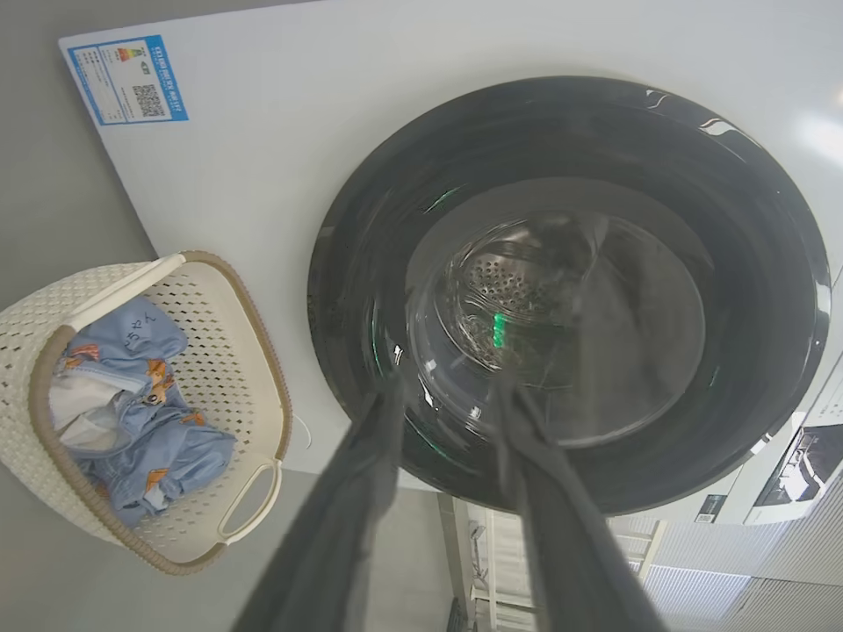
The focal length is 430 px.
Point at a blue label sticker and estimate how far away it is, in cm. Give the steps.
Location: (126, 75)
Endpoints: (121, 40), (133, 123)
Size in pixels = sqrt((133 - 121)**2 + (123 - 40)**2) = 84 px
True size ~ 6.5 cm
Depth = focal length * true size / size in pixels = 430 * 6.5 / 84 = 33.3 cm
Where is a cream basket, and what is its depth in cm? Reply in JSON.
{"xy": [1, 367], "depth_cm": 27.6}
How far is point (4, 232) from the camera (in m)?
0.337
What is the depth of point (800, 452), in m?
0.455
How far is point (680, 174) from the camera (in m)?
0.310
